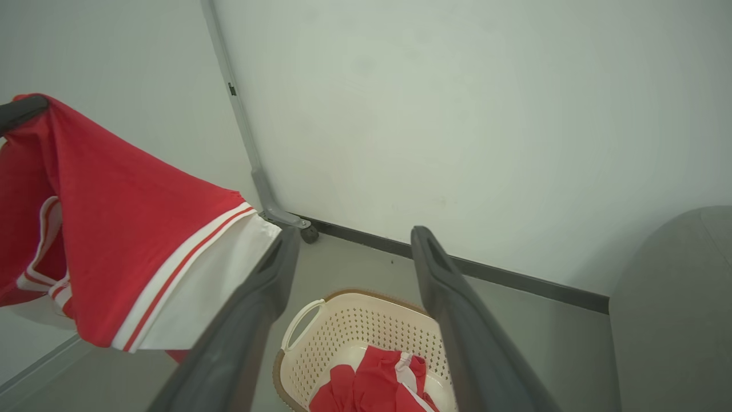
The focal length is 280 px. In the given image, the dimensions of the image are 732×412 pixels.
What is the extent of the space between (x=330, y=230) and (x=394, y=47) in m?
0.573

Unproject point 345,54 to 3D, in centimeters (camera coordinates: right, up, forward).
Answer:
(-4.8, 38.4, 60.5)

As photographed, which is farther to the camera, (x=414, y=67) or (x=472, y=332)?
(x=414, y=67)

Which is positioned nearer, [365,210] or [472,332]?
[472,332]

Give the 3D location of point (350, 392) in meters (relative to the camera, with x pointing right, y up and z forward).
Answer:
(-0.031, -0.293, 0.495)

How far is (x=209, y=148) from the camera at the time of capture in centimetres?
79.8

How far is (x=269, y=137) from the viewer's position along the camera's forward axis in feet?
2.847

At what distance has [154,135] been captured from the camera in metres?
0.674

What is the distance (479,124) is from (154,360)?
0.892m

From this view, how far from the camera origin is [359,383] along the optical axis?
0.515 m

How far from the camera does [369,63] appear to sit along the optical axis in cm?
58.8

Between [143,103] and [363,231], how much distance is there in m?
0.648

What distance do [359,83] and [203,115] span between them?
0.459 m

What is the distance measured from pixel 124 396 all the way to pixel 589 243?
40.39 inches

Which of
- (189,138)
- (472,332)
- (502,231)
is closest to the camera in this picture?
(472,332)

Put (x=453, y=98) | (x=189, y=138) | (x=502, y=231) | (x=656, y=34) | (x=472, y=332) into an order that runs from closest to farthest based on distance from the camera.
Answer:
1. (x=472, y=332)
2. (x=656, y=34)
3. (x=453, y=98)
4. (x=502, y=231)
5. (x=189, y=138)

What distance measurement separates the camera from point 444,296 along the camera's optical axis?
0.267 ft

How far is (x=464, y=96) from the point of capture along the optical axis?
1.735 feet

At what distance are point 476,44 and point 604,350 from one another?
631mm

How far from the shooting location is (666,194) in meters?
0.441

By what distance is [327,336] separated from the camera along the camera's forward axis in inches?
22.05

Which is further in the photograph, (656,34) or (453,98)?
(453,98)

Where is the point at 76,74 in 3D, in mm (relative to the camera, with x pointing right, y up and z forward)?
(-594, 317, 528)
